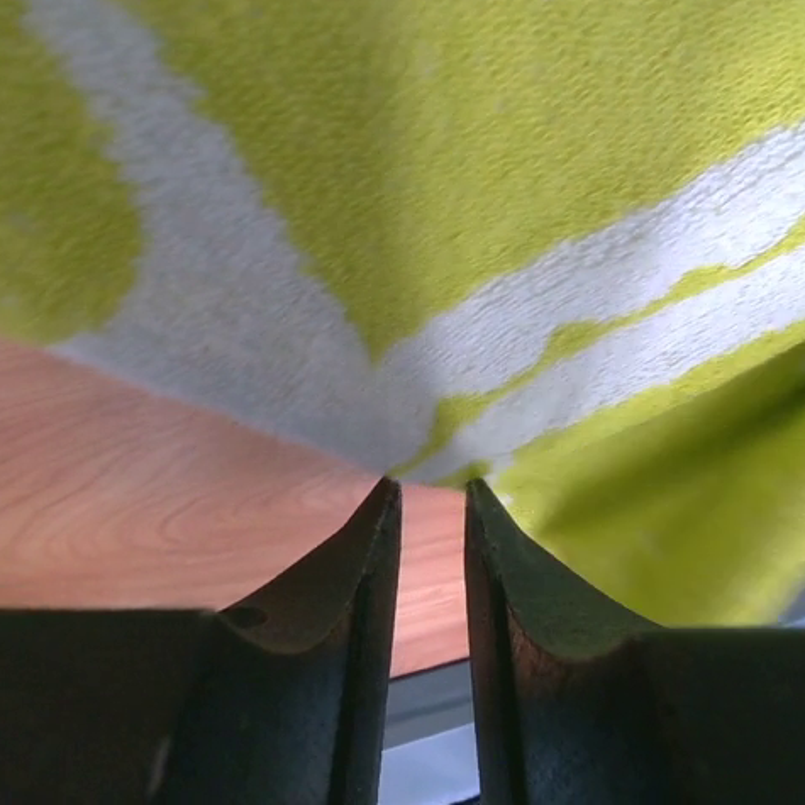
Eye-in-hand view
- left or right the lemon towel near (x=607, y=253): Right.
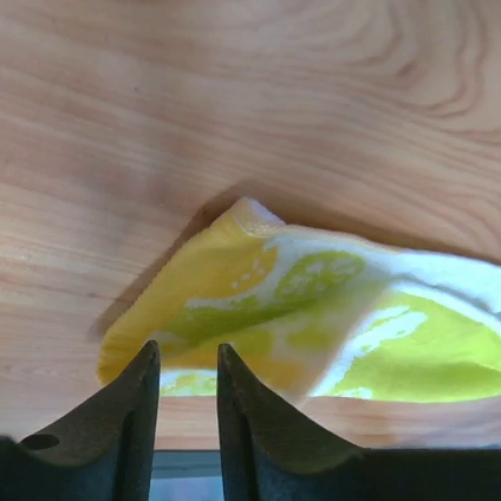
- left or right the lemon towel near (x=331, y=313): Right.
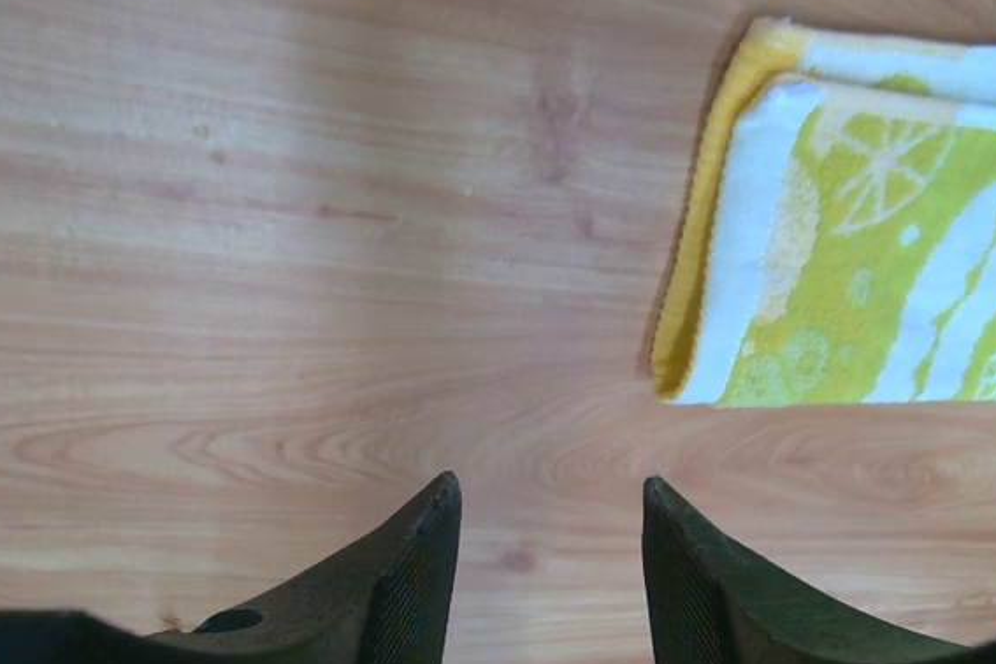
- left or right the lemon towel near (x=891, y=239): Right.
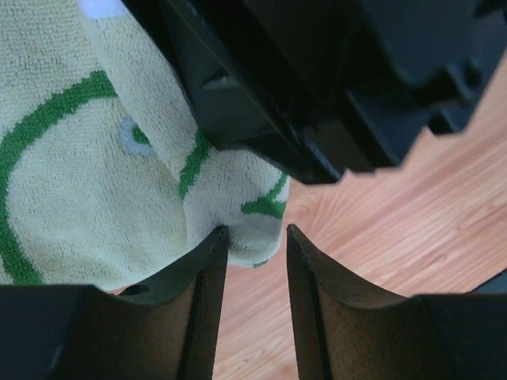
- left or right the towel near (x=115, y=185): Left.
